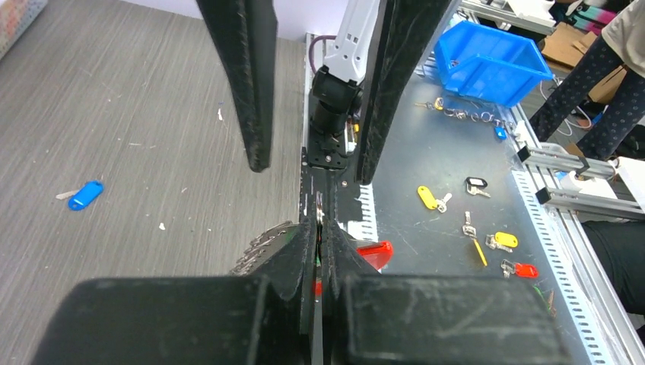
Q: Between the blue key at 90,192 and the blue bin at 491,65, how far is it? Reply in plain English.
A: The blue bin at 491,65 and the blue key at 90,192 are 32.2 inches apart.
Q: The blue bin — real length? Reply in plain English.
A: At its longest, the blue bin measures roughly 10.6 inches.
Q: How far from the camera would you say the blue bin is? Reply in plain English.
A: The camera is separated from the blue bin by 29.5 inches.
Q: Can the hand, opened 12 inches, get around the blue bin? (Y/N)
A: Y
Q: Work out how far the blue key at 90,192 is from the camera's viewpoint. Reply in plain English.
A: In this image, the depth of the blue key at 90,192 is roughly 17.5 inches.
